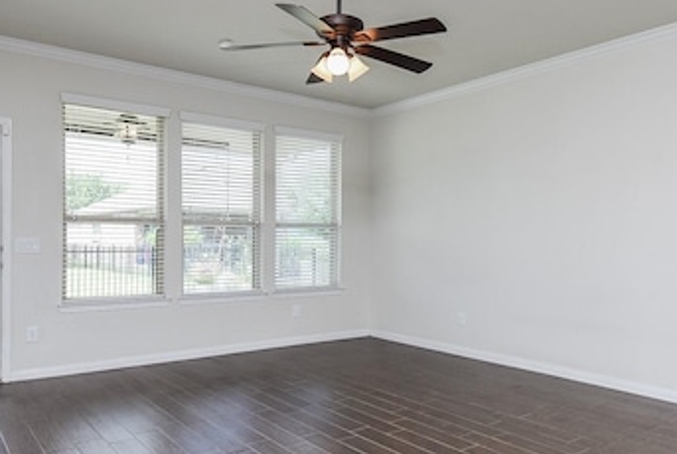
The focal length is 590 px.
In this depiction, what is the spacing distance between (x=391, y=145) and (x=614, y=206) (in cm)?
286

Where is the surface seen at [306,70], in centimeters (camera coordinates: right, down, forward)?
(-28, -146, 558)

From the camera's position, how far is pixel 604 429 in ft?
12.2

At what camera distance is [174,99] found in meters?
5.79

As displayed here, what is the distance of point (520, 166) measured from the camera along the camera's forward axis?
218 inches

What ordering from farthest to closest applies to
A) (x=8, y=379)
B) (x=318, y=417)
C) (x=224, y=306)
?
(x=224, y=306) > (x=8, y=379) > (x=318, y=417)

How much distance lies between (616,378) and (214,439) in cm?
322

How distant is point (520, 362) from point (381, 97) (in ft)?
10.4

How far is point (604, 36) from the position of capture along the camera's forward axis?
15.1 feet

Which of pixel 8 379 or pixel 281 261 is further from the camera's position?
pixel 281 261

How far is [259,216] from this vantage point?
6.39 m

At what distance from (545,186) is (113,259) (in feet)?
13.1

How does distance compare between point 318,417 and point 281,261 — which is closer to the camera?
point 318,417

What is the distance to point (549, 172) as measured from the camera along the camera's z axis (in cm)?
527

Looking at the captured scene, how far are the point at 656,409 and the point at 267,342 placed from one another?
3.76 metres

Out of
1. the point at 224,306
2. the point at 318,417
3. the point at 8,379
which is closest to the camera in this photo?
the point at 318,417

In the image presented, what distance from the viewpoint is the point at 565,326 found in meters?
5.10

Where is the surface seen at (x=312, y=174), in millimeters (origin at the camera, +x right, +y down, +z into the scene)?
(-283, -596, 6828)

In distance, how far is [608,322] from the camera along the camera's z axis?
4774 millimetres

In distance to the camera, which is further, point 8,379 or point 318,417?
point 8,379

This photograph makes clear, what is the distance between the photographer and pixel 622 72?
472 cm

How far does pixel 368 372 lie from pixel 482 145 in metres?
2.51

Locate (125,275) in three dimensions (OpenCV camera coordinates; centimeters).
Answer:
(-197, 45, 556)
